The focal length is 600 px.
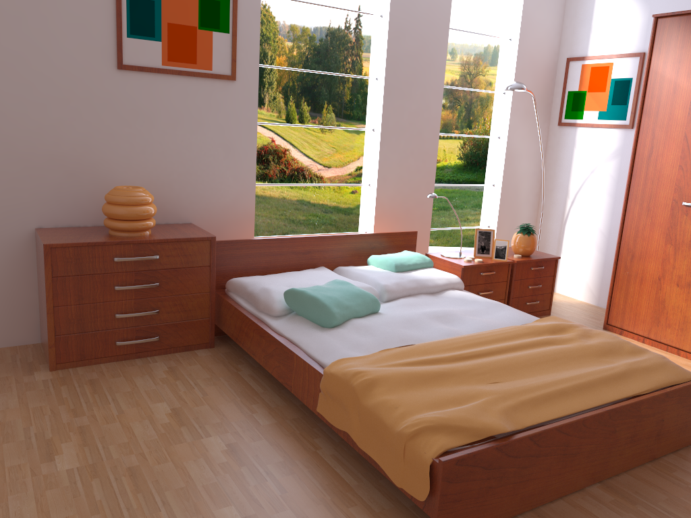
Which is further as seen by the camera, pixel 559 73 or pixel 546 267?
pixel 559 73

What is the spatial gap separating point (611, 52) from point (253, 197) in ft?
9.27

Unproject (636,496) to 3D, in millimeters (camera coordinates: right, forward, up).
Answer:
(1041, 2140, -848)

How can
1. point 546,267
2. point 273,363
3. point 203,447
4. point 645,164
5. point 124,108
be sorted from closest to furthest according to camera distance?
point 203,447, point 273,363, point 124,108, point 645,164, point 546,267

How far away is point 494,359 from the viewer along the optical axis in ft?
7.97

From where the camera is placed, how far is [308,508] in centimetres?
196

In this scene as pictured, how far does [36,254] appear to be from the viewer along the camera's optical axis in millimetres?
3054

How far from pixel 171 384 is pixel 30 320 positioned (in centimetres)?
94

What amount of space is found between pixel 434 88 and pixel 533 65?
3.23 ft

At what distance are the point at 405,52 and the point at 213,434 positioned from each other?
9.10 ft

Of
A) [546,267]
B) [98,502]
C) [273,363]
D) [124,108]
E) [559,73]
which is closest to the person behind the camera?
[98,502]

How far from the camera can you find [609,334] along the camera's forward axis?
2.82m

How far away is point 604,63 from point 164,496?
4.12m

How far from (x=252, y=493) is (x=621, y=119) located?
370 cm

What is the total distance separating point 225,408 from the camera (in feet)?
8.52

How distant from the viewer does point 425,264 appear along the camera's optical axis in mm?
3670

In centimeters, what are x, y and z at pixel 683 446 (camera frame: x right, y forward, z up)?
(141, 250, -79)

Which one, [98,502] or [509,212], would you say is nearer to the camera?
[98,502]

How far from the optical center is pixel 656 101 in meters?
3.62

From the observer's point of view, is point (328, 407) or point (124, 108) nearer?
point (328, 407)

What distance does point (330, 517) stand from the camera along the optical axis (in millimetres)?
1920

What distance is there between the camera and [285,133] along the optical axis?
590 centimetres

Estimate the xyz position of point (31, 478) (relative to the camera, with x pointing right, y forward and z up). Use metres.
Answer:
(-1.06, 2.02, -0.74)
